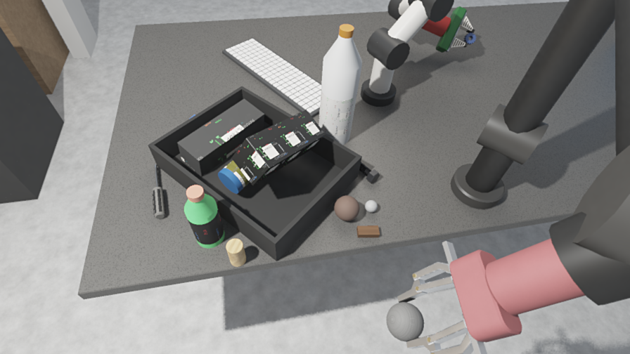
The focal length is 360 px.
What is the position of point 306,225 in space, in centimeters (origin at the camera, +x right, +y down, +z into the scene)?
(-1.9, 10.4, 77.2)

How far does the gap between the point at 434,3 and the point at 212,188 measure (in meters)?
0.709

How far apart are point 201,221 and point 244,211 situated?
150 mm

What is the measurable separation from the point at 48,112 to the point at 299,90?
1625 millimetres

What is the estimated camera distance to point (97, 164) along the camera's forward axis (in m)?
1.883

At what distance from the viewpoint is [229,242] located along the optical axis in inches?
27.42

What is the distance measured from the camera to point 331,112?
0.868 m

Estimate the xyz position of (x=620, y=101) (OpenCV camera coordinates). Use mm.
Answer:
(271, -67, 317)

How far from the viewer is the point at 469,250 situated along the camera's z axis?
1662mm

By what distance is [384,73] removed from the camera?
3.278 feet

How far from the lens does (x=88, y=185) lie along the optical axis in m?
1.796

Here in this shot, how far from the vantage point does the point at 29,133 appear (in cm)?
173.1

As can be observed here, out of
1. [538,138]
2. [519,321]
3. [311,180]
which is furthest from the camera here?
[311,180]

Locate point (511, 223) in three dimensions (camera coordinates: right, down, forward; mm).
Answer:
(457, 109, 830)

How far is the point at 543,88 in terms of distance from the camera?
24.34 inches

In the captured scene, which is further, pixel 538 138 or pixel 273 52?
pixel 273 52

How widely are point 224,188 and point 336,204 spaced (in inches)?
10.70

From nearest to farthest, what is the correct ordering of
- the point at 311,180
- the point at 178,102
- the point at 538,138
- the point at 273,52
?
the point at 538,138, the point at 311,180, the point at 178,102, the point at 273,52

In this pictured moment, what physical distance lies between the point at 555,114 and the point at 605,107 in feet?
0.602

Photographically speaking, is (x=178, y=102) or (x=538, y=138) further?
(x=178, y=102)

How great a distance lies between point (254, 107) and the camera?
92.8 centimetres

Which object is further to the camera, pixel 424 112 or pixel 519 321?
pixel 424 112

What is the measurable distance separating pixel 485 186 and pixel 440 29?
1.891 ft
